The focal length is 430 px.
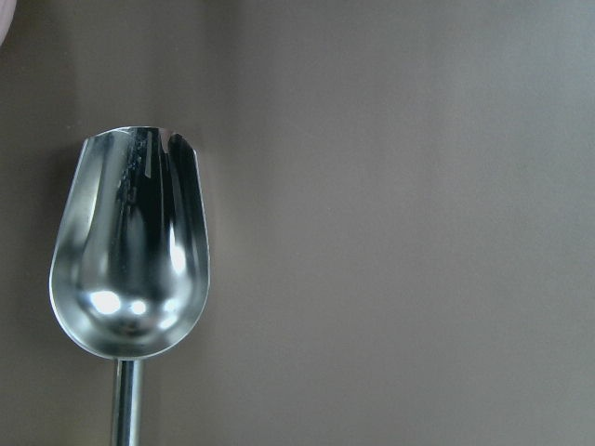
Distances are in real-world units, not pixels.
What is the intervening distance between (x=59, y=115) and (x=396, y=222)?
0.794 feet

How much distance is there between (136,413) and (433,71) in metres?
0.30

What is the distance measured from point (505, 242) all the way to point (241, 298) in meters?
0.20

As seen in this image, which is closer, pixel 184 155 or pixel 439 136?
pixel 184 155

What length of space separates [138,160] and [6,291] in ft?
0.45

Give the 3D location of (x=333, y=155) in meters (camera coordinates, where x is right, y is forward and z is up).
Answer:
(0.024, 0.303, 0.047)

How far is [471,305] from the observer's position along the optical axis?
1.086 feet

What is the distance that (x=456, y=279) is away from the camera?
1.070ft

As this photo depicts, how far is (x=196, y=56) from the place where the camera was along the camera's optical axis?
284 millimetres

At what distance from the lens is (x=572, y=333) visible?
0.34 m

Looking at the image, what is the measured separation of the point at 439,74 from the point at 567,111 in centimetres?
10.0

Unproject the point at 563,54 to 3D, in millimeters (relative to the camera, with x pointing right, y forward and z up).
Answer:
(188, 304, 119)

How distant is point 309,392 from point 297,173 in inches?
6.67

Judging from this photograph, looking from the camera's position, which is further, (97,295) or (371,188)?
(371,188)

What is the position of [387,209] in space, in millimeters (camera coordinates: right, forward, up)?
(64, 313, 9)

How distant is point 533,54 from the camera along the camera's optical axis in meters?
0.30

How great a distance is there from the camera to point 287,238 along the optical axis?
31.0 centimetres

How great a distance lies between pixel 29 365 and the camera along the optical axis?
1.021 feet

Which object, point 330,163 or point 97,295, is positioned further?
point 330,163

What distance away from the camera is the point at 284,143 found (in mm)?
299

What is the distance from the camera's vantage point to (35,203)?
0.958 ft
